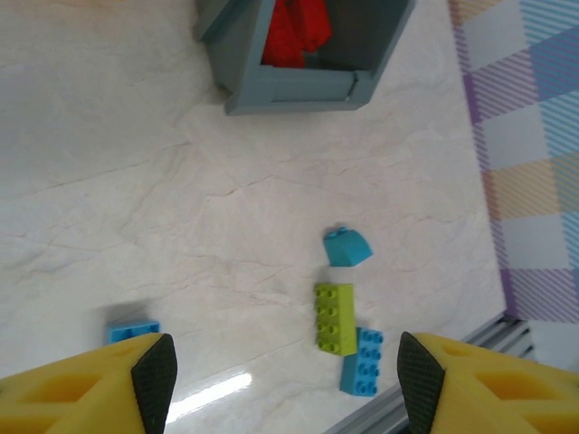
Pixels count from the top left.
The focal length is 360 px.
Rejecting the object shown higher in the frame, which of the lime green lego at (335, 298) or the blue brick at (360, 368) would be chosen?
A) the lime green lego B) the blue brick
B
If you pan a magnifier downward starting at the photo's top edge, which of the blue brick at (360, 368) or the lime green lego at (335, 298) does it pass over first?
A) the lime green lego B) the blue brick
A
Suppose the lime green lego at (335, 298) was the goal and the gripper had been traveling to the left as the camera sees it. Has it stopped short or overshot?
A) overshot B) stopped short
A
